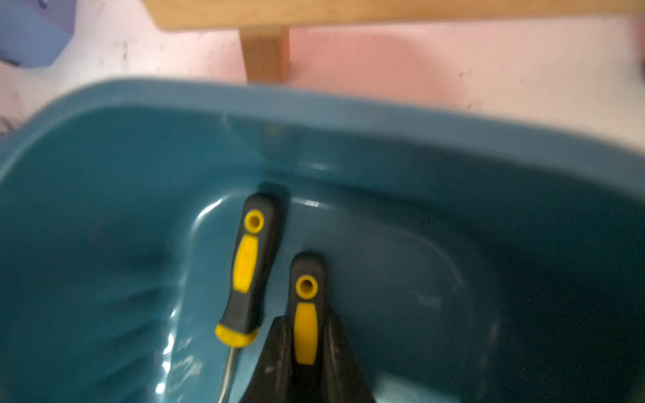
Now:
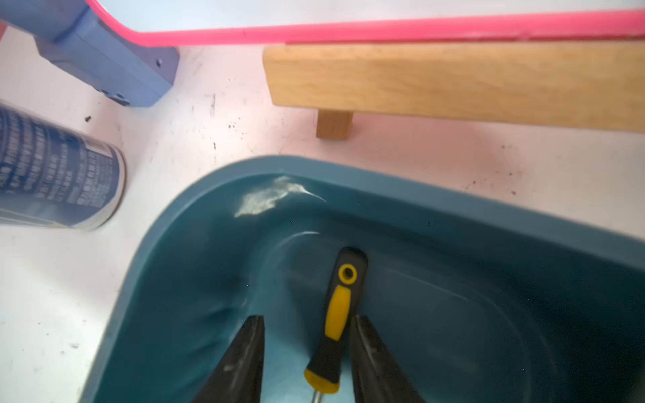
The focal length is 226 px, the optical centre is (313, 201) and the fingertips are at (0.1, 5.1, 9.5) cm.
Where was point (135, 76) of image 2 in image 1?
[15, 23]
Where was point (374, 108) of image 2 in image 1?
[282, 17]
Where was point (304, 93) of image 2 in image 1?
[193, 7]
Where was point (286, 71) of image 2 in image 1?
out of view
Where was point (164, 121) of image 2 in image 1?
[69, 82]
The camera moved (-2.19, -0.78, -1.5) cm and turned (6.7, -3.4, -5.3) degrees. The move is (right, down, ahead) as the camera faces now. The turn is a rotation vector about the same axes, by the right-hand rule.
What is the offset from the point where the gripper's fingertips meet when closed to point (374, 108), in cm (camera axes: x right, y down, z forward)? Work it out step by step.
Match in image 1: (282, 17)
Lens distortion: small
With the camera's turn undone = (282, 17) rotated by (-6.7, 3.4, 5.3) degrees = (312, 57)
Shift in x = 312 - 374 = -62 px
Pixels from centre = 312 - 313 = -1 px
Depth = (focal length * move right - pixels from centre * move ahead) / shift = (226 * (-2.19) - (-1) * (-1.5)) / (-62) = (-494.94 - 1.5) / (-62) = -496.44 / (-62) = 8.0 cm
Right of the camera ~ 2.2 cm
Down from the camera ~ -3.1 cm
From the fingertips = (right, down, depth) - fingertips = (2.2, -3.1, 8.0) - (0.1, 5.1, 9.5) = (2.1, -8.2, -1.5) cm
Is that point where the fingertips would close? no
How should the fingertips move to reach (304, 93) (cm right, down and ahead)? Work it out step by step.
Match in image 1: (193, 7)
Lens distortion: small
With the camera's turn undone = (193, 7) rotated by (-6.7, 3.4, 5.3) degrees = (234, 45)
Shift in x = 234 - 304 = -70 px
Pixels from centre = 234 - 313 = -79 px
Depth = (focal length * move right - pixels from centre * move ahead) / shift = (226 * (-2.19) - (-79) * (-1.5)) / (-70) = (-494.94 - 118.5) / (-70) = -613.44 / (-70) = 8.8 cm
Right of the camera ~ -0.4 cm
Down from the camera ~ -3.9 cm
From the fingertips = (right, down, depth) - fingertips = (-0.4, -3.9, 8.8) - (0.1, 5.1, 9.5) = (-0.5, -9.0, -0.7) cm
Is that point where the fingertips would close? no
